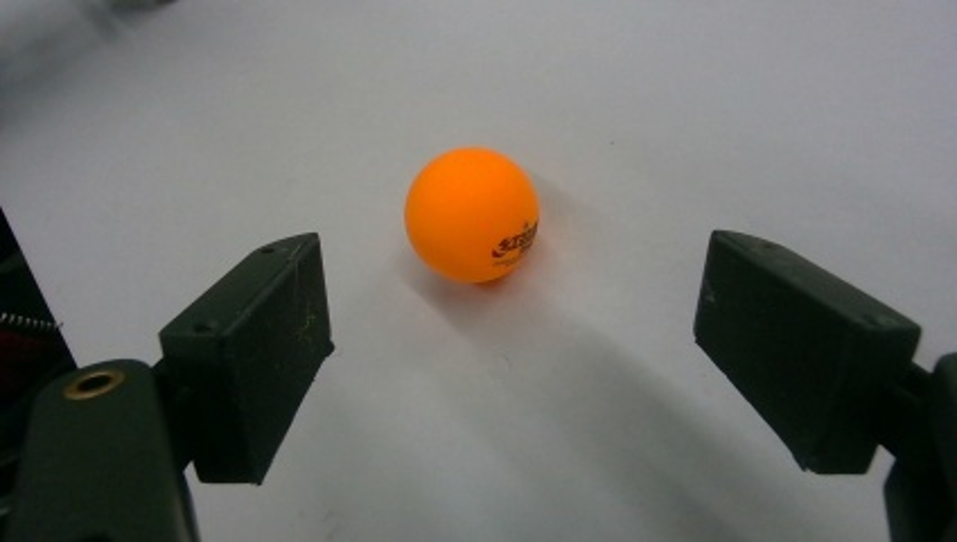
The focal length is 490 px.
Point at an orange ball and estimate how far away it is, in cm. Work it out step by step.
Pixel: (470, 202)
Opposite edges: (471, 147), (471, 281)
Apparent size = 281 - 147 = 134 px
Real size ~ 3.7 cm
Depth = focal length * real size / apparent size = 490 * 3.7 / 134 = 13.5 cm
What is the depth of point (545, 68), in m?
0.20
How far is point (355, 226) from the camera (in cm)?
18.2
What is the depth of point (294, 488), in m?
0.14
